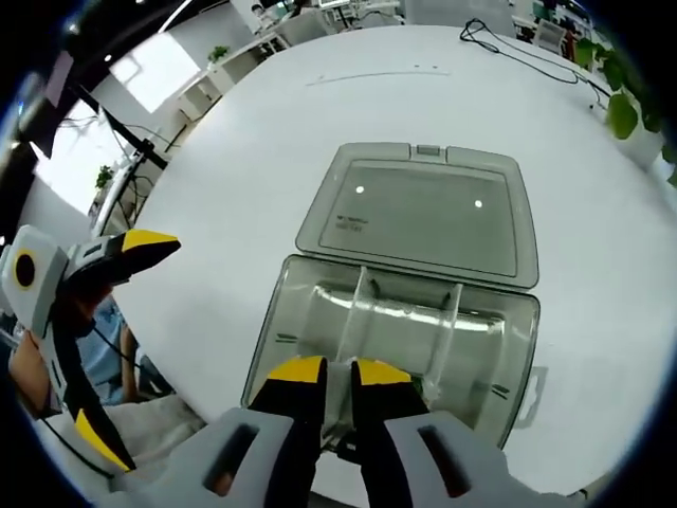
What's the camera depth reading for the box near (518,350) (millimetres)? 111
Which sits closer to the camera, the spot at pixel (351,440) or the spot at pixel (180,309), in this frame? spot at pixel (351,440)
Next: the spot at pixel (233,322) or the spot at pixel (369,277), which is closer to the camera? spot at pixel (369,277)
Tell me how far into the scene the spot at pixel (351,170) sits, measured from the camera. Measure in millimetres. 183
